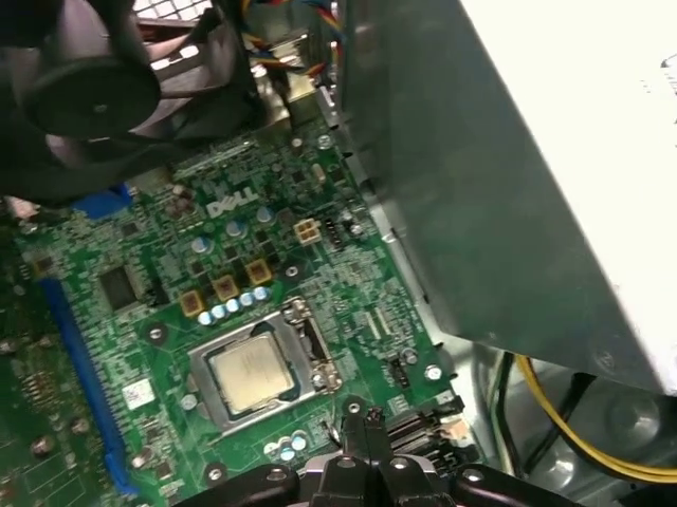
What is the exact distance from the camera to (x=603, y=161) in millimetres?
77

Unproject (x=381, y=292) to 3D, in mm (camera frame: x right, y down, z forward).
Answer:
(22, 17, 216)

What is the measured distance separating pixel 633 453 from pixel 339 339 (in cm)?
16.9

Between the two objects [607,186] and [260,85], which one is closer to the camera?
[607,186]

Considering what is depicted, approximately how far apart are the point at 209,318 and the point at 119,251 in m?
0.06

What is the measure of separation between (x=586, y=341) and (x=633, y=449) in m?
0.19

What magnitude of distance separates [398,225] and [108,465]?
7.00 inches

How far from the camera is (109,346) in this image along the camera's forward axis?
0.21 meters

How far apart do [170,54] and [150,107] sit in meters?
0.02

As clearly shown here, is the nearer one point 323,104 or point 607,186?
point 607,186

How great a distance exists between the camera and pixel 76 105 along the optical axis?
0.12 m

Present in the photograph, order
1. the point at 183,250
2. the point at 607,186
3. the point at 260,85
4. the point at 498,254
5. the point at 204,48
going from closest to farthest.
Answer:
the point at 607,186
the point at 498,254
the point at 204,48
the point at 260,85
the point at 183,250

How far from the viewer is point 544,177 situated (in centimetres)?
8.0

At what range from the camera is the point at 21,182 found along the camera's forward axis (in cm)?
14.2

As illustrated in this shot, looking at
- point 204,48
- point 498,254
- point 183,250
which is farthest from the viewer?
point 183,250

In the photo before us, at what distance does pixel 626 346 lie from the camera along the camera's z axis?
0.255 ft

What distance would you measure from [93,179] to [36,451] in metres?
0.10

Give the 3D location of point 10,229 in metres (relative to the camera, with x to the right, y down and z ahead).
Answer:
(-0.157, -0.014, 0.197)

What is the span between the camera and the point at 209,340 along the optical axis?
0.680ft

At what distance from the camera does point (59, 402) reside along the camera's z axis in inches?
6.99

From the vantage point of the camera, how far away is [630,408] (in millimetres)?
222

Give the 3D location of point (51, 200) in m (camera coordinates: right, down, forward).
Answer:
(-0.107, -0.022, 0.155)

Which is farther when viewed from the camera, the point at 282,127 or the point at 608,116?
the point at 282,127
